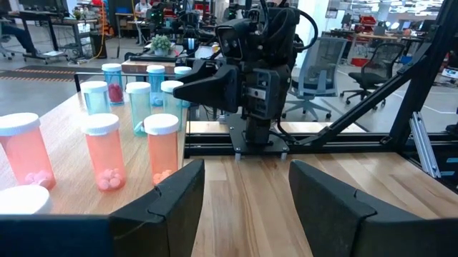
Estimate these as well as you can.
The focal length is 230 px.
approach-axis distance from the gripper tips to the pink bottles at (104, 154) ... 6.5 centimetres
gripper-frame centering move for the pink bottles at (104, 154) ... 10.9 centimetres to the left; 2.4 centimetres down
